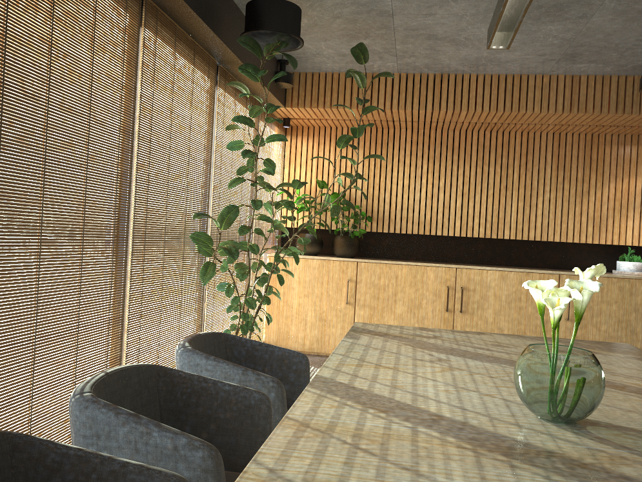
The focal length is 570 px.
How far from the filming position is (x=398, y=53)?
236 inches

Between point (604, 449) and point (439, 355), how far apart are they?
4.31 ft

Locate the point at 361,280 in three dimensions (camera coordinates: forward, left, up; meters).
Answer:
(7.29, -0.52, -0.50)

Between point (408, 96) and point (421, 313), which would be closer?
point (408, 96)

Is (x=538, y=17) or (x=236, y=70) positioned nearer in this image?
(x=538, y=17)

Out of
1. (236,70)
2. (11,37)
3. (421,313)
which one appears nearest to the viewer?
(11,37)

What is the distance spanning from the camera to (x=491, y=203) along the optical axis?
7.62 metres

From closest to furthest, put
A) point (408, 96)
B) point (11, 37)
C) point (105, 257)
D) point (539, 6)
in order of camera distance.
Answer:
point (11, 37), point (105, 257), point (539, 6), point (408, 96)

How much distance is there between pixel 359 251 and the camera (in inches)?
319

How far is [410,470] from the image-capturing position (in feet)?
4.80

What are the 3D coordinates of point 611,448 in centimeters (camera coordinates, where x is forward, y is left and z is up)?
(171, -87, -62)

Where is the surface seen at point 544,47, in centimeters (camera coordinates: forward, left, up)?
(558, -218, 189)

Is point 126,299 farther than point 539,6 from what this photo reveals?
No

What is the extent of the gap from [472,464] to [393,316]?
5.73m

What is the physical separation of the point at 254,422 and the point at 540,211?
240 inches

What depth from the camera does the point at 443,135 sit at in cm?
772

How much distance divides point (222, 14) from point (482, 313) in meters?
4.58

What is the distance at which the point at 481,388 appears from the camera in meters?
2.34

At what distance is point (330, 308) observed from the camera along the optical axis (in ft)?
24.1

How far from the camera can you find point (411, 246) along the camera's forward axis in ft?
26.2

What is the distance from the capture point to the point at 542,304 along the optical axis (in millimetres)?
1995

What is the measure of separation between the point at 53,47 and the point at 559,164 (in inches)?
252

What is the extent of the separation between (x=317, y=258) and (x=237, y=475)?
5073mm
